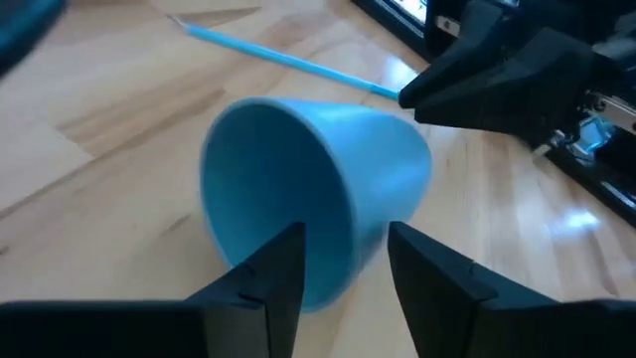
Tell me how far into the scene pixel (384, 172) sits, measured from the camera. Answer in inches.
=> about 4.4in
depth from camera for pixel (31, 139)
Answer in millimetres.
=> about 126mm
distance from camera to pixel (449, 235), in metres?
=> about 0.230m
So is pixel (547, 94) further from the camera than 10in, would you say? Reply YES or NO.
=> NO
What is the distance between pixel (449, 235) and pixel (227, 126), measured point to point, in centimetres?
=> about 17.8cm
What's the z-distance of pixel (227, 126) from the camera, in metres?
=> about 0.119m
